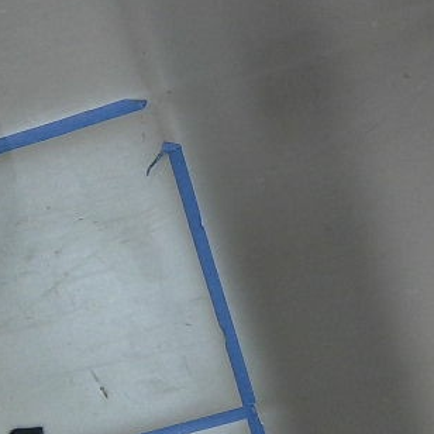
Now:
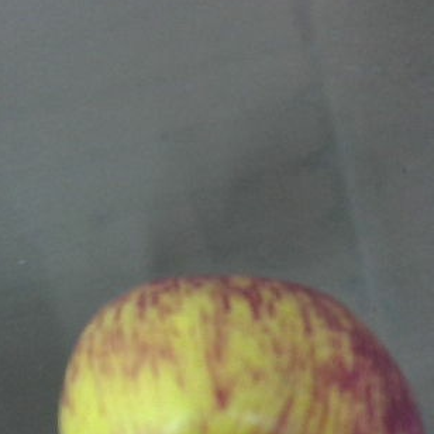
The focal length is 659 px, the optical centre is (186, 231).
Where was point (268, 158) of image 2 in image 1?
out of view
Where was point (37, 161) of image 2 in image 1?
out of view
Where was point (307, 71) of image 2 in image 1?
out of view
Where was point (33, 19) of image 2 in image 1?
out of view
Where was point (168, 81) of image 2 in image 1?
out of view
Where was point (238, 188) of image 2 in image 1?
out of view
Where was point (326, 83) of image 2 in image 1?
out of view
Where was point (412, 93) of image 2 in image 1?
out of view
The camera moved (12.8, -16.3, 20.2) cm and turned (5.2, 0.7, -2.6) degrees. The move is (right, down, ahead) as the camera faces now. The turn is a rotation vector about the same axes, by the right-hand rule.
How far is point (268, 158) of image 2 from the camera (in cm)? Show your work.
Match in image 1: out of view, so can't triangulate
Estimated depth ≈ 21.7 cm
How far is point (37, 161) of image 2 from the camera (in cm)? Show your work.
Match in image 1: out of view, so can't triangulate
Estimated depth ≈ 21.9 cm
